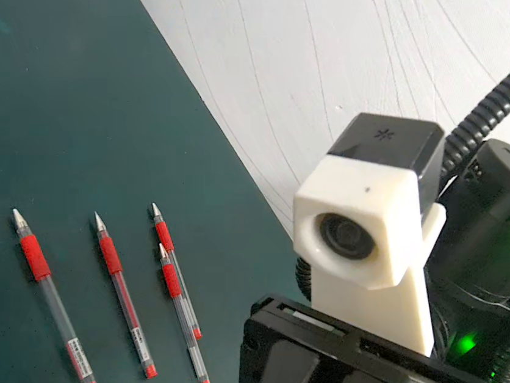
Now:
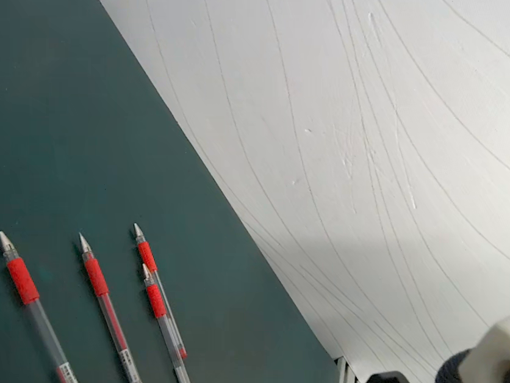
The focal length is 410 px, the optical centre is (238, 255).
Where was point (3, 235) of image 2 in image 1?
[17, 212]
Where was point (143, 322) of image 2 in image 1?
[157, 301]
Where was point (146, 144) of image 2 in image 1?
[169, 124]
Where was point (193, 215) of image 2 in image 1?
[215, 196]
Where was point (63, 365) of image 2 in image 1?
[72, 341]
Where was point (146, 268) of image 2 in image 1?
[162, 248]
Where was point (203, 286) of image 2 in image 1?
[223, 267]
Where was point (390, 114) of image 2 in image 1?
[427, 87]
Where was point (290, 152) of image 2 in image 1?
[320, 130]
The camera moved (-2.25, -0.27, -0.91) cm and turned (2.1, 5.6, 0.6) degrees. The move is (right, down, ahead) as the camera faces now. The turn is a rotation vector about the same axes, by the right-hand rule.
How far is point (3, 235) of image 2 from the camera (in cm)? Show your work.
Same point in image 1: (17, 212)
Lens distortion: small
Without the rotation = (17, 212) rotated by (-2.1, -5.6, -0.6) degrees = (-37, 228)
Shift in x = -37 - 3 = -40 px
Pixels from centre = -37 - 238 = -275 px
Depth = (focal length * move right - pixels from centre * move ahead) / shift = (410 * (-2.25) - (-275) * (-0.91)) / (-40) = (-922.5 - 250.25) / (-40) = -1172.75 / (-40) = 29.3 cm
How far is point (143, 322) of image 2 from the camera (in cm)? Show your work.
Same point in image 1: (157, 301)
Lens distortion: small
Without the rotation = (157, 301) rotated by (-2.1, -5.6, -0.6) degrees = (114, 319)
Shift in x = 114 - 143 = -29 px
Pixels from centre = 114 - 238 = -124 px
Depth = (focal length * move right - pixels from centre * move ahead) / shift = (410 * (-2.25) - (-124) * (-0.91)) / (-29) = (-922.5 - 112.84) / (-29) = -1035.34 / (-29) = 35.7 cm
